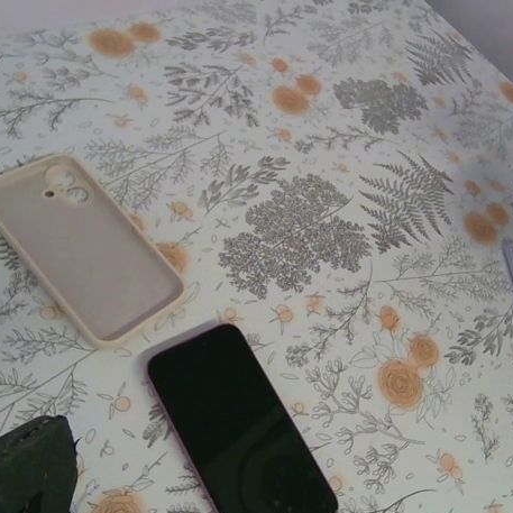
The estimated width of the empty beige case is 7.4 cm.
As the crow flies, the empty beige case at pixel column 80, row 247 to the bare black phone at pixel column 240, row 431 is 17.0 cm.
The empty beige case sits 34.3 cm from the camera.
The image puts the bare black phone at a depth of 31.2 cm.
